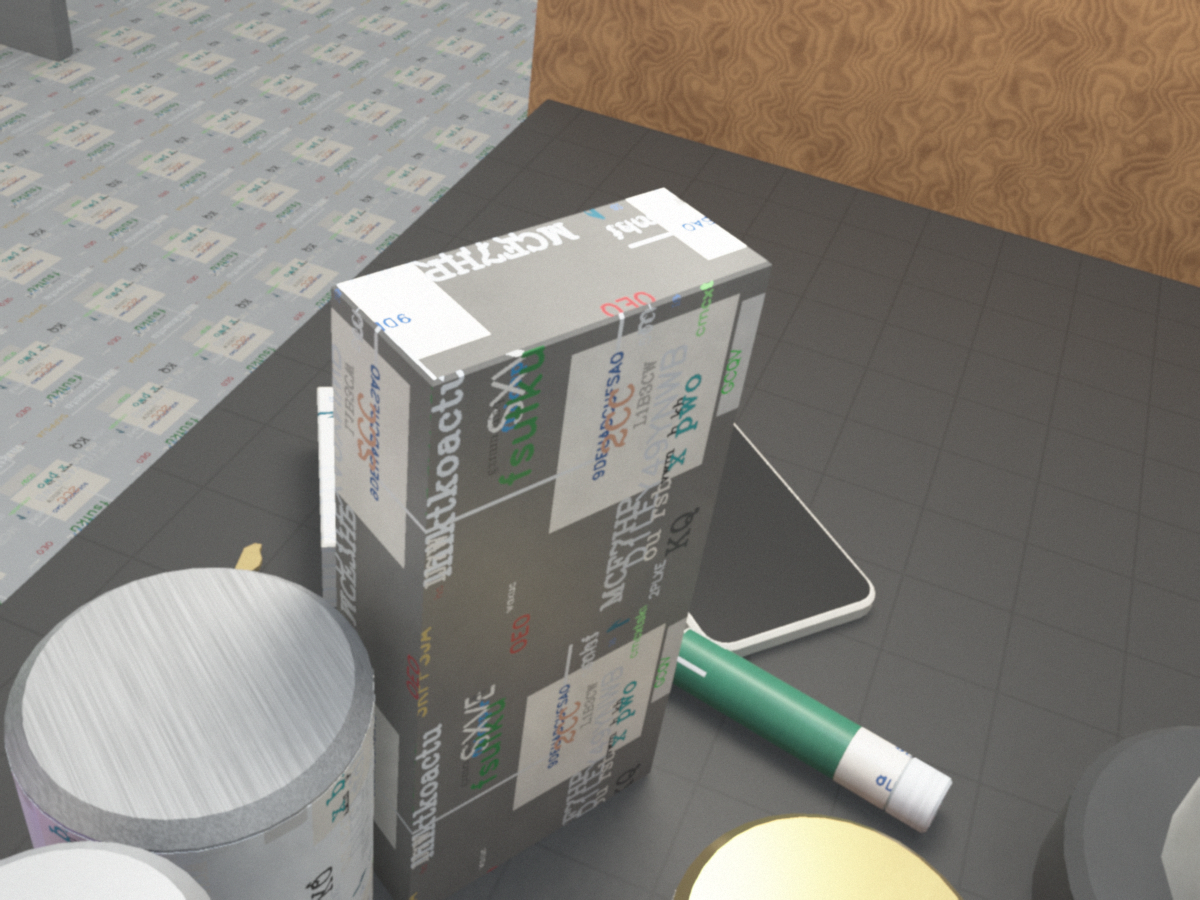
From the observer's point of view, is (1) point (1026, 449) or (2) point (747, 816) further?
(1) point (1026, 449)

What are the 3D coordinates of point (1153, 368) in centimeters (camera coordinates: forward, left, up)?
(60.6, -26.0, 3.8)

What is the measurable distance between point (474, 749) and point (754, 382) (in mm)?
280

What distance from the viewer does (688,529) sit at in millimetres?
324

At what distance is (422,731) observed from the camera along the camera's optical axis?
0.980ft

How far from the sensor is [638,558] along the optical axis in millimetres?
316

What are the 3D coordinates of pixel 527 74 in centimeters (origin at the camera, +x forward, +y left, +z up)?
(228.7, 12.8, 66.5)

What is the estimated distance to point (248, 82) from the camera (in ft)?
7.004

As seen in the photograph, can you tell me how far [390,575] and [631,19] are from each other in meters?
0.502

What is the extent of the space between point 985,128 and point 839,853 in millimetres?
443

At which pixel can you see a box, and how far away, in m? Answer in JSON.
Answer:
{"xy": [529, 514], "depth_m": 0.276}

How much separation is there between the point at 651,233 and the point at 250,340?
139.7cm

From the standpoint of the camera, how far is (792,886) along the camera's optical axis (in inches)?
13.14

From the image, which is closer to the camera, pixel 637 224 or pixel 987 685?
pixel 637 224

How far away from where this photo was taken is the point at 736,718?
40.9cm

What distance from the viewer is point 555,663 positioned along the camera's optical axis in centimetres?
32.0

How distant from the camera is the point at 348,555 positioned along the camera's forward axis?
0.294 m

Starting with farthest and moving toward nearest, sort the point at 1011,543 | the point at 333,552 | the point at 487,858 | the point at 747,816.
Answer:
1. the point at 1011,543
2. the point at 333,552
3. the point at 747,816
4. the point at 487,858
